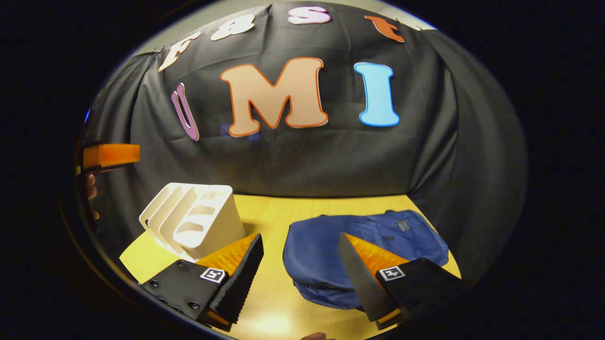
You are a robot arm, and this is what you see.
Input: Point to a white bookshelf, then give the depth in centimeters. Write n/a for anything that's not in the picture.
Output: (198, 222), 28.7 centimeters
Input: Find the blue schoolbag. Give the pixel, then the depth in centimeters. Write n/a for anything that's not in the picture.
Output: (326, 245), 31.5 centimeters
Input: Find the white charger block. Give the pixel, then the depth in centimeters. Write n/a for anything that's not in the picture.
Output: n/a
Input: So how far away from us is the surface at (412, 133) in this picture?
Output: 46.5 centimeters.
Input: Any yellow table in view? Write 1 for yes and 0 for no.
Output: 1
